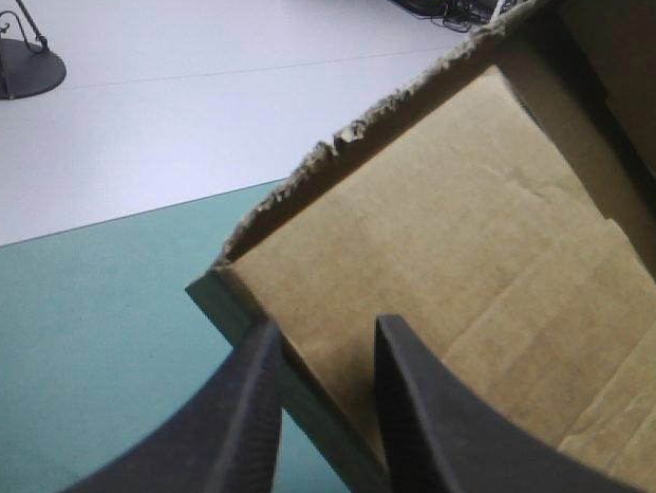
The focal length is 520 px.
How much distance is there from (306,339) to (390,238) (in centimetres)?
3.5

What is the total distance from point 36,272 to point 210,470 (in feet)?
1.654

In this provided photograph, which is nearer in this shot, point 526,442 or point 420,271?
point 526,442

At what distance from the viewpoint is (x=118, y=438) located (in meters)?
0.413

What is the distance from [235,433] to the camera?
0.075 meters

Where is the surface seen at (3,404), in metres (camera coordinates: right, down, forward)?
(-0.248, 0.121, 0.408)

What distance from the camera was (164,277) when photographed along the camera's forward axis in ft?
1.754

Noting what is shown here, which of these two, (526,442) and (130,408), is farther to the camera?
(130,408)

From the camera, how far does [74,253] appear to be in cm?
52.4

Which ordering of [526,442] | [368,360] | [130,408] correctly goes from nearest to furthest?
1. [526,442]
2. [368,360]
3. [130,408]

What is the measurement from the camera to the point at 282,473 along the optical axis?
43.3 centimetres

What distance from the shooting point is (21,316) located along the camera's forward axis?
462 millimetres

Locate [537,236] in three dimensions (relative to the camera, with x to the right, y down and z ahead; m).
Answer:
(0.064, -0.003, 0.161)

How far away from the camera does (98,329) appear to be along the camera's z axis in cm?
47.4

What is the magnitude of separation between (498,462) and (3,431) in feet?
1.420

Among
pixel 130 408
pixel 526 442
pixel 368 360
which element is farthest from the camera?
pixel 130 408

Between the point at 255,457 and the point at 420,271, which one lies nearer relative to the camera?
the point at 255,457

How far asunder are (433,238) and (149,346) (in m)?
0.394

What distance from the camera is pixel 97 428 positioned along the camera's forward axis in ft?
1.359

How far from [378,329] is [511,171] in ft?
0.264

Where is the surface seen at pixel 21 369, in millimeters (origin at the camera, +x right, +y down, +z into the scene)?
(-248, 99, 430)

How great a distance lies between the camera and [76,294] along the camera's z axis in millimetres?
493

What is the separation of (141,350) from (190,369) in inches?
1.87
